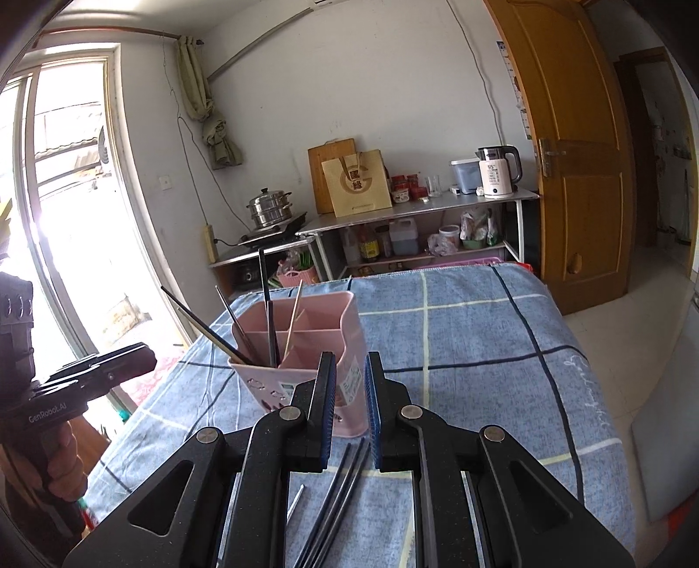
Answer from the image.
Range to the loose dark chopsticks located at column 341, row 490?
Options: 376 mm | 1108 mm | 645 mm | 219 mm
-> 219 mm
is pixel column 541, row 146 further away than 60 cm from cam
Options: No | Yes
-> Yes
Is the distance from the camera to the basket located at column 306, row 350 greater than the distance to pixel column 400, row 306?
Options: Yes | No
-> No
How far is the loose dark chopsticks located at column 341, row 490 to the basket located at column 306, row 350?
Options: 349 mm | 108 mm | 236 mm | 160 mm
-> 160 mm
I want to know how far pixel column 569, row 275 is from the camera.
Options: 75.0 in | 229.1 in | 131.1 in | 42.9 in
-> 42.9 in
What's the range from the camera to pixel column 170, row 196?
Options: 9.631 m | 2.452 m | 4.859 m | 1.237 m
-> 1.237 m
